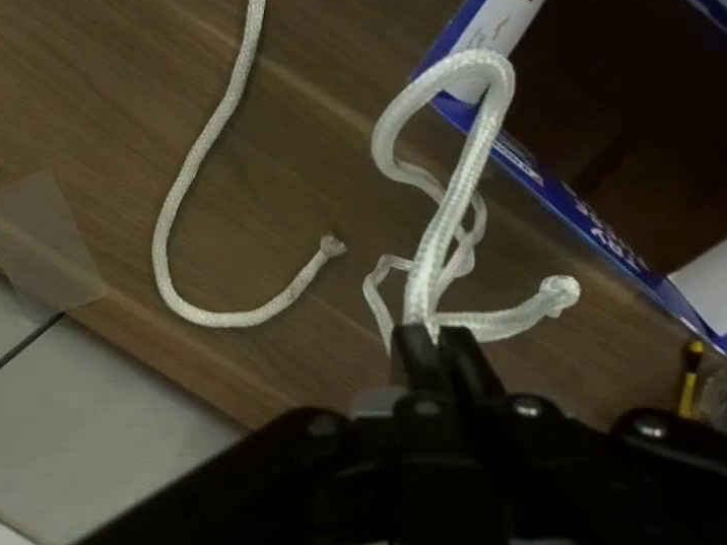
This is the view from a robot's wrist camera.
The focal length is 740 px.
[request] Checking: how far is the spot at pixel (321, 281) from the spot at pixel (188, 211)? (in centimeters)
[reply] 13.8
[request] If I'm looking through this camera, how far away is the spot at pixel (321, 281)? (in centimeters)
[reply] 68.5
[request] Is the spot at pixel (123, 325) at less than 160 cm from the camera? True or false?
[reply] True.
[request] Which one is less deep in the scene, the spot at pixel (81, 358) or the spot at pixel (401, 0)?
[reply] spot at pixel (401, 0)
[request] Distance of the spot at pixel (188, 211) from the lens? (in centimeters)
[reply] 67.4
